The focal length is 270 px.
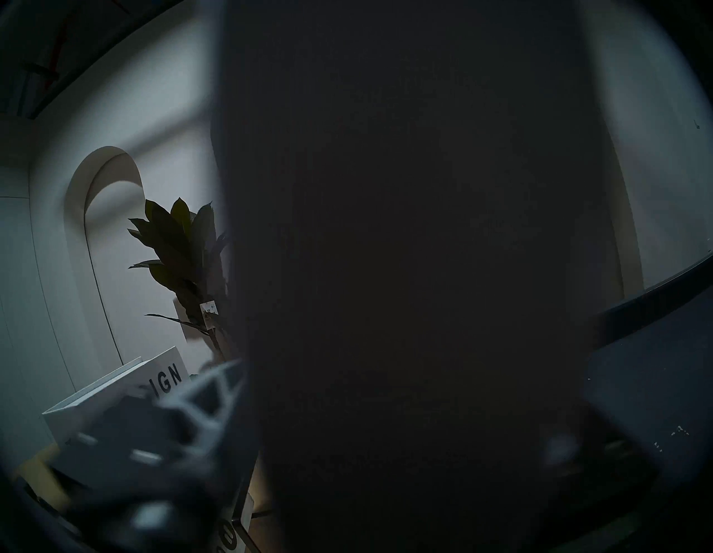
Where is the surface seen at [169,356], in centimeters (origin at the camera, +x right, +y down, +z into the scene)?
(-19.2, 8.3, 26.3)

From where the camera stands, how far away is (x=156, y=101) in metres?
1.325

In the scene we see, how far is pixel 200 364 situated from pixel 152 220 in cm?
84.4

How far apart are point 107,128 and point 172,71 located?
1.848 ft

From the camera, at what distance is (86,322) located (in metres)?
1.503

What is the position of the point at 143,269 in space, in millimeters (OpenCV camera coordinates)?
(-1359, -52, 1618)

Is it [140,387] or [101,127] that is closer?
[140,387]

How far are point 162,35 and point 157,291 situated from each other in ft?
5.436

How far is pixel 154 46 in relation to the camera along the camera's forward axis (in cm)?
129.4

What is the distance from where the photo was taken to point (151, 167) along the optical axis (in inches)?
53.57

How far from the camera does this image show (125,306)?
5.438 ft

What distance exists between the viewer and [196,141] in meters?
1.330

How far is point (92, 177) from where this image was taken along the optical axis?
1.575m

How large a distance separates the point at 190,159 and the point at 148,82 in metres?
0.660

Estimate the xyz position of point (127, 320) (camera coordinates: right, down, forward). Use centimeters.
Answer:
(-155.2, 29.9, 166.7)

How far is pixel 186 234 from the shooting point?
1122 mm

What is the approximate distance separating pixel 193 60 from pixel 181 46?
179 millimetres

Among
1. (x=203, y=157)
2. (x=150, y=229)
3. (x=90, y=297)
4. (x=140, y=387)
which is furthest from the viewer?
(x=90, y=297)

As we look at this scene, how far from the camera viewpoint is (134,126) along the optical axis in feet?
4.421

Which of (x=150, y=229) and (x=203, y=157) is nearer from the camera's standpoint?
(x=150, y=229)

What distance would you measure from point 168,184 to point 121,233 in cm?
64.1

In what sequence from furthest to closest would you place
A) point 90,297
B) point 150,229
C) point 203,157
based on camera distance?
point 90,297, point 203,157, point 150,229

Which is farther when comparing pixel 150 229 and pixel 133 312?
pixel 133 312
